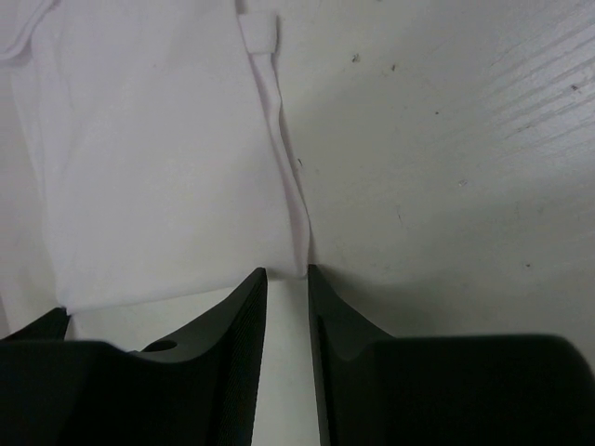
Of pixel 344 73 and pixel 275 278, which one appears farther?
pixel 275 278

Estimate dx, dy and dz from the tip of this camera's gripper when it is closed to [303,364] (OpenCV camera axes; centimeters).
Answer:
(0.7, 4.3, 1.5)

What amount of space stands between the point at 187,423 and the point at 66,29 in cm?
32.6

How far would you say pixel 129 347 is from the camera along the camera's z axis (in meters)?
0.289

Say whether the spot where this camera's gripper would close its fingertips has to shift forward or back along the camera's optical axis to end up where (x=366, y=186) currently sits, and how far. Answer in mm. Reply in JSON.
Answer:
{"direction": "back", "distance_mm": 19}

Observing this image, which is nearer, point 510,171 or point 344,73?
point 510,171

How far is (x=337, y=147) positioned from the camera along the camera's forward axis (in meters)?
0.135

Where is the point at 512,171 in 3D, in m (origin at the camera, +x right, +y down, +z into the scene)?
(0.059, -0.015, 0.100)

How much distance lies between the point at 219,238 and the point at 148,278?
0.091 metres

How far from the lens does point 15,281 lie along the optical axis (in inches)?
20.69

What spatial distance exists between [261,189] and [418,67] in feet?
0.268

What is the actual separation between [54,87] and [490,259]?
0.360 meters

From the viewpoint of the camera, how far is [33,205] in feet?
1.325

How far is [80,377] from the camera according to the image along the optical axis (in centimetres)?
3.7

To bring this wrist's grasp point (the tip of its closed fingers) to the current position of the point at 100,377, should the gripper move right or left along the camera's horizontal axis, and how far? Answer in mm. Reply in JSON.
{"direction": "left", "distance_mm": 17}

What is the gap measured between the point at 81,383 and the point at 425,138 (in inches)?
4.25

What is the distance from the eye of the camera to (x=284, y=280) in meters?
0.164

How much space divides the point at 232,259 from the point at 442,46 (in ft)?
0.427

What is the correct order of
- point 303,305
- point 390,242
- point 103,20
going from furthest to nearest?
point 103,20 > point 303,305 > point 390,242

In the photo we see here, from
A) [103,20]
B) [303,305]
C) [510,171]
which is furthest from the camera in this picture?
[103,20]

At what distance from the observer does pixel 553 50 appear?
3.55 inches

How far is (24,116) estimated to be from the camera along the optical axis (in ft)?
1.239

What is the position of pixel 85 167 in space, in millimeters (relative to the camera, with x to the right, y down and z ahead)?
(-172, -47, 292)

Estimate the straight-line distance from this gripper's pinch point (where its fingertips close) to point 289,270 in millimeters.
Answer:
11

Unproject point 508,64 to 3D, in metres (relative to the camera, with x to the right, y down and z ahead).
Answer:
(0.056, -0.043, 0.097)

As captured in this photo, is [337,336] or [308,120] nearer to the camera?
[337,336]

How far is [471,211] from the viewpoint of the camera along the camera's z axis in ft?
0.356
